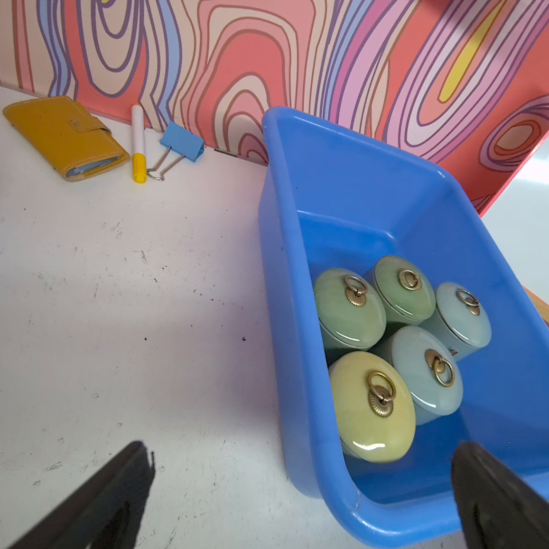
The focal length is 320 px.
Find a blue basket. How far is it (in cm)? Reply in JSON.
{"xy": [357, 202], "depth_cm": 48.4}
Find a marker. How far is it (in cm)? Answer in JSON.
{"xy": [139, 162], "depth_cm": 38.4}
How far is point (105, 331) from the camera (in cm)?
27.9
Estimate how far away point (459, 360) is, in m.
0.378
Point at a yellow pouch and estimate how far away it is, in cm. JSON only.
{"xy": [53, 121], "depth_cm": 35.4}
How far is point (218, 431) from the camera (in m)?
0.273
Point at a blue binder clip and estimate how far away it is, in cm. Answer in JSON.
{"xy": [180, 141], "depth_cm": 43.7}
